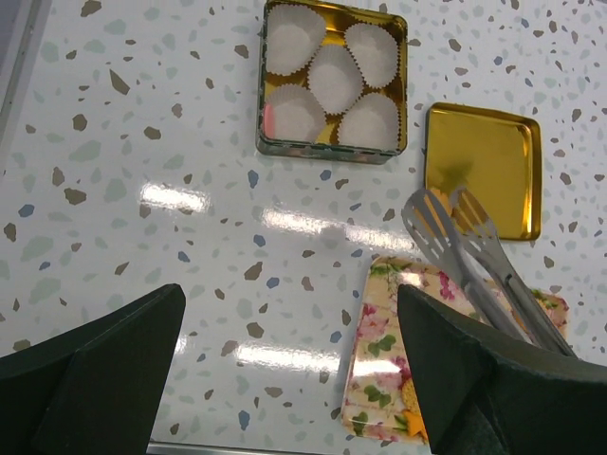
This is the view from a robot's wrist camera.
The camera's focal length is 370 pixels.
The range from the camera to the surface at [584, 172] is 54 cm.
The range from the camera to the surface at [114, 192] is 40 cm.
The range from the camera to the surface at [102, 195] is 40 cm.
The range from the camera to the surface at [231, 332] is 42 cm.
